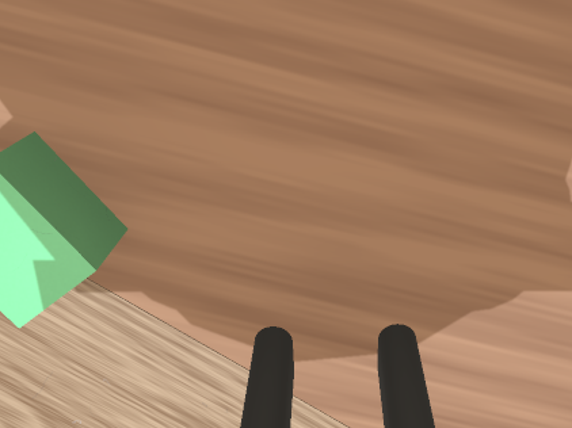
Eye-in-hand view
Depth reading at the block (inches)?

4.8 inches

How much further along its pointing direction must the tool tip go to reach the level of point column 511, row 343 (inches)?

0.6 inches

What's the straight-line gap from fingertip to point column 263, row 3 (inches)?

2.9 inches

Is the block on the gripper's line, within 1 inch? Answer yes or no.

No

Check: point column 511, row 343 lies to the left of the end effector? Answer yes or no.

No

